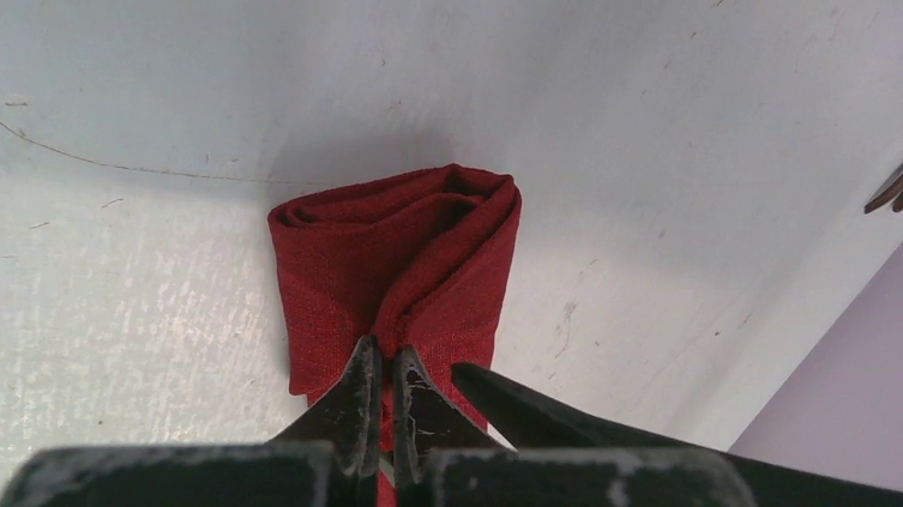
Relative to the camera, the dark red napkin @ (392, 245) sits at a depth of 16 cm.
